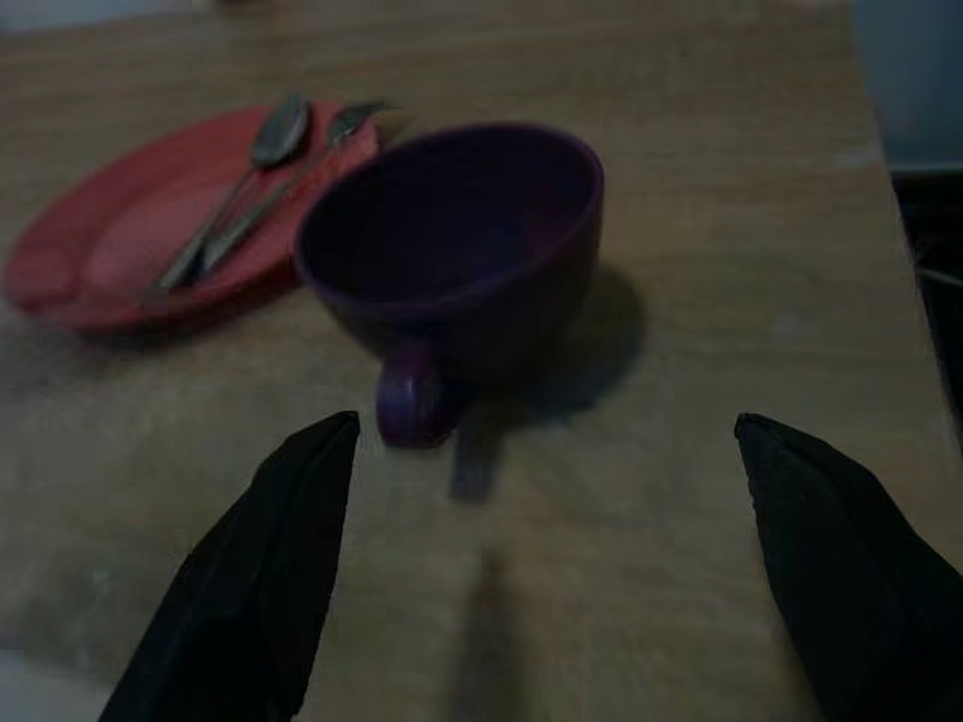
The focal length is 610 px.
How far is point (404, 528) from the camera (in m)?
0.180
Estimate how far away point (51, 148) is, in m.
0.511
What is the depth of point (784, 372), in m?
0.189
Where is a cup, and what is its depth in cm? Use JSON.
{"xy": [506, 241], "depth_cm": 23.0}
